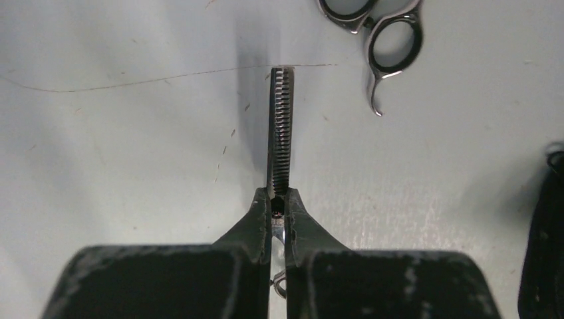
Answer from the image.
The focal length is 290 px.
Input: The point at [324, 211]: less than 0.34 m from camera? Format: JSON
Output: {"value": true}
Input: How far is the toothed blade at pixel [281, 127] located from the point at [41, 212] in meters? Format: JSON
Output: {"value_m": 0.154}
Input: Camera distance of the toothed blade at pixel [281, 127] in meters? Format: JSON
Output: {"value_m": 0.122}
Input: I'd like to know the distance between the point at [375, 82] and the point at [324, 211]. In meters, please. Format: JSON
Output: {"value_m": 0.080}
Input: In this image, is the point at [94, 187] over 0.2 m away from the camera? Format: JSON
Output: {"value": false}
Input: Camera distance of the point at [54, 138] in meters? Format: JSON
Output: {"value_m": 0.143}
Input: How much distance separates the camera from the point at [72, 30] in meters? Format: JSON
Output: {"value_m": 0.120}
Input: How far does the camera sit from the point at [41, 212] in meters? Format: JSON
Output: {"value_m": 0.165}
